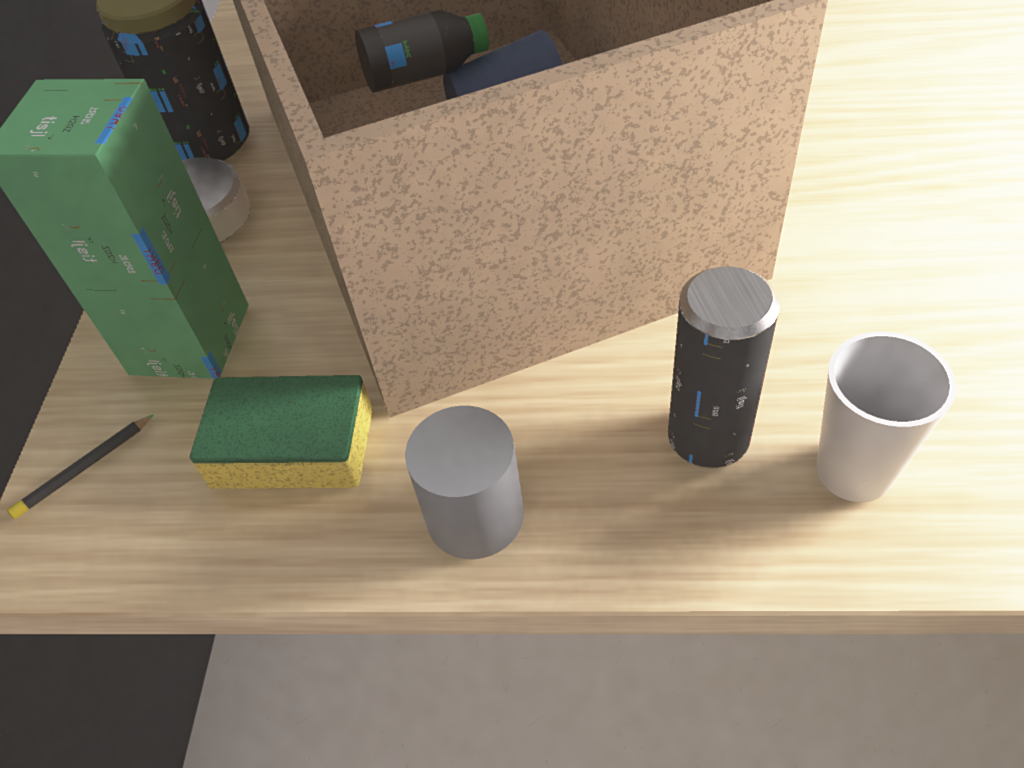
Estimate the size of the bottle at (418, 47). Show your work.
True size: about 10.7 cm
Endpoints: (360, 62), (487, 30)
Size in pixels = sqrt((487 - 360)^2 + (62 - 30)^2) = 131 px
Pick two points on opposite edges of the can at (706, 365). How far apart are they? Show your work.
True size: about 5.1 cm
Endpoints: (674, 362), (765, 371)
Size in pixels = sqrt((765 - 674)^2 + (371 - 362)^2) = 91 px
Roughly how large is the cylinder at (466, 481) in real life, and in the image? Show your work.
True size: about 9.3 cm
Endpoints: (448, 408), (485, 556)
Size in pixels = sqrt((485 - 448)^2 + (556 - 408)^2) = 153 px
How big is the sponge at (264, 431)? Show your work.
True size: about 10.9 cm
Endpoints: (197, 432), (368, 431)
Size in pixels = sqrt((368 - 197)^2 + (432 - 431)^2) = 171 px
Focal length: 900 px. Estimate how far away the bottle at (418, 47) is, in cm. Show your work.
Distance from the camera = focal length * true size / size in pixels = 900 * 10.7 / 131 = 73.5 cm
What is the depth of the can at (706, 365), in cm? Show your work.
Distance from the camera = focal length * true size / size in pixels = 900 * 5.1 / 91 = 50.4 cm
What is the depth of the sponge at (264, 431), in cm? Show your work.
Distance from the camera = focal length * true size / size in pixels = 900 * 10.9 / 171 = 57.4 cm
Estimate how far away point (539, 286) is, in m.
0.58
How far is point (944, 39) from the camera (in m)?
0.84
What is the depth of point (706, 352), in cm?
48.6
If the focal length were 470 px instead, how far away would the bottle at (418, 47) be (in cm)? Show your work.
Distance from the camera = focal length * true size / size in pixels = 470 * 10.7 / 131 = 38.4 cm
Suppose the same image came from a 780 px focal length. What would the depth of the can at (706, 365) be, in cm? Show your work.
Distance from the camera = focal length * true size / size in pixels = 780 * 5.1 / 91 = 43.7 cm
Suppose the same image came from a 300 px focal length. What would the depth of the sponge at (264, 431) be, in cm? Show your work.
Distance from the camera = focal length * true size / size in pixels = 300 * 10.9 / 171 = 19.1 cm
